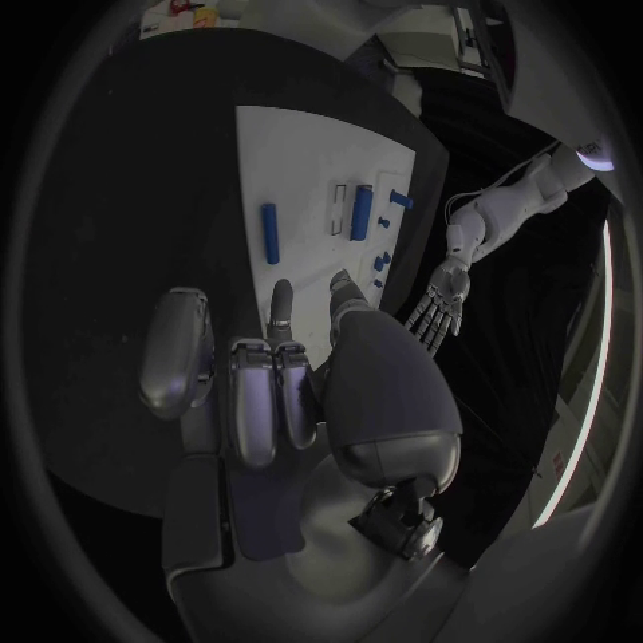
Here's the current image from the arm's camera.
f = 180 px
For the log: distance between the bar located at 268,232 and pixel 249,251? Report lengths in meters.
0.026 m.

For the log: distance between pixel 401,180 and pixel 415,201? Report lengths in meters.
0.148 m.

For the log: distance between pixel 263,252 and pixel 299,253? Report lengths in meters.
0.053 m.

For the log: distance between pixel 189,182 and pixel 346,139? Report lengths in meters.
0.188 m.

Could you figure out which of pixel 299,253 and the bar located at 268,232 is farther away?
Pixel 299,253.

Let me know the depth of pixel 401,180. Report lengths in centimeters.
30.4 cm.

